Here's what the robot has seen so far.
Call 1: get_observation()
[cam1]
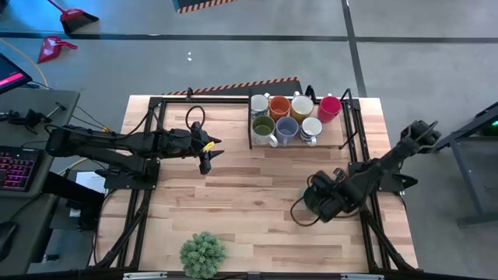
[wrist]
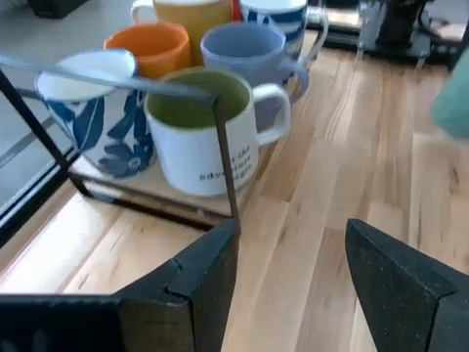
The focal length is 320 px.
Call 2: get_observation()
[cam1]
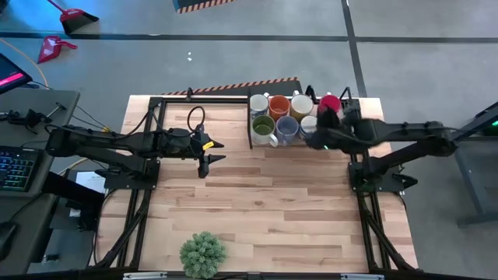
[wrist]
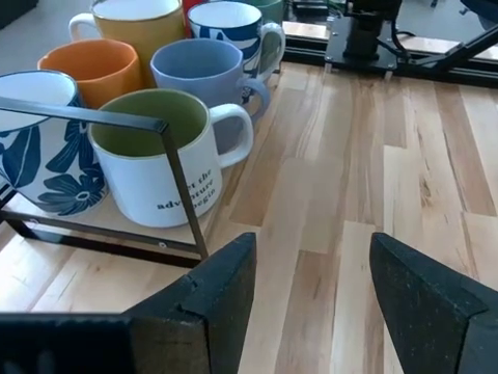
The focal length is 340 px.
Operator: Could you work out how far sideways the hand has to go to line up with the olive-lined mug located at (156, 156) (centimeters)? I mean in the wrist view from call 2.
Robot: left 10.5
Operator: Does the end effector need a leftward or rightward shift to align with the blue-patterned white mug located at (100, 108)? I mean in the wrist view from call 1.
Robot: left
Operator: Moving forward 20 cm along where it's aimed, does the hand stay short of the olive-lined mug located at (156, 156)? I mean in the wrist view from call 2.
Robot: No.
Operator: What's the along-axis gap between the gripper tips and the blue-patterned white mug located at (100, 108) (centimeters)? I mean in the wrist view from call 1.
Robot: 16.4
